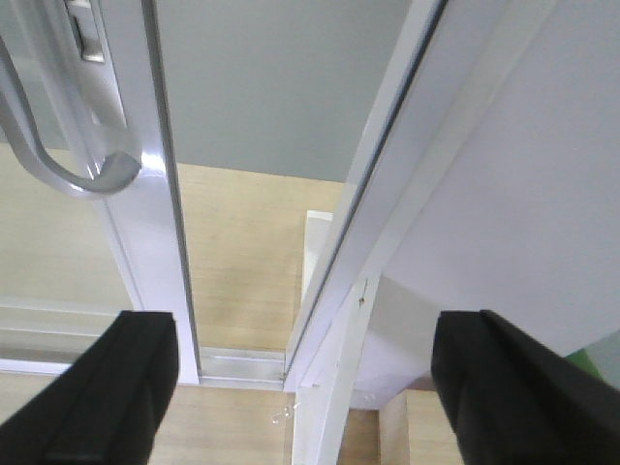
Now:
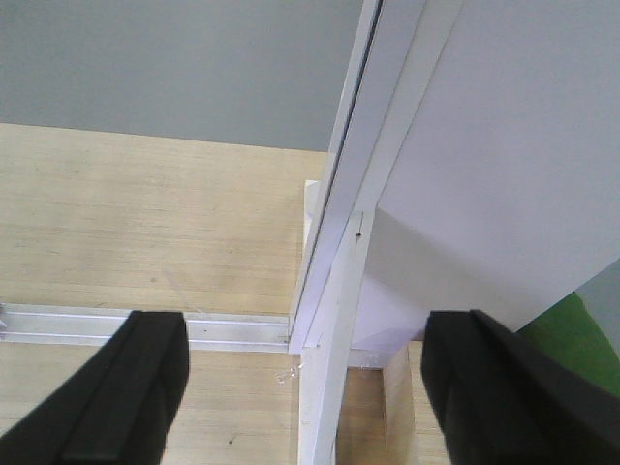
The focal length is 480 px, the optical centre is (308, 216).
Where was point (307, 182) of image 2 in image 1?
[309, 213]
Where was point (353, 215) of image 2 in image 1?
[357, 282]
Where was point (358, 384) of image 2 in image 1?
[353, 425]
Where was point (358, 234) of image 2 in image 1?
[362, 300]
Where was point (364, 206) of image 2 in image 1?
[369, 273]
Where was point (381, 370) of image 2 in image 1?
[377, 412]
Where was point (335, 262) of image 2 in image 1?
[336, 320]
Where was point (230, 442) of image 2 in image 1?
out of view
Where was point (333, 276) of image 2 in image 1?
[334, 334]
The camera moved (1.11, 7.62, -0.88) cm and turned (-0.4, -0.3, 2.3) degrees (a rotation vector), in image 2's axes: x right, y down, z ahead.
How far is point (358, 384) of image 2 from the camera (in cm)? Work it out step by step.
Match in image 1: (353, 425)
Lens distortion: small
Without the rotation = (353, 425) rotated by (0.4, 0.3, -2.3) degrees = (364, 419)
Disparity in y = 419 - 384 = 35 px
Pixels from centre = 419 - 216 = 203 px
Depth = (focal length * move down - pixels from centre * move ahead) / disparity = (480 * 7.62 - 203 * (-0.88)) / 35 = (3657.6 - (-178.64)) / 35 = 3836.24 / 35 = 109.6 cm
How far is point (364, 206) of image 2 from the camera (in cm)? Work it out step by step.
Match in image 1: (369, 273)
Lens distortion: small
Without the rotation = (369, 273) rotated by (0.4, 0.3, -2.3) degrees = (374, 267)
Disparity in y = 267 - 206 = 61 px
Pixels from centre = 267 - 216 = 51 px
Depth = (focal length * move down - pixels from centre * move ahead) / disparity = (480 * 7.62 - 51 * (-0.88)) / 61 = (3657.6 - (-44.88)) / 61 = 3702.48 / 61 = 60.7 cm
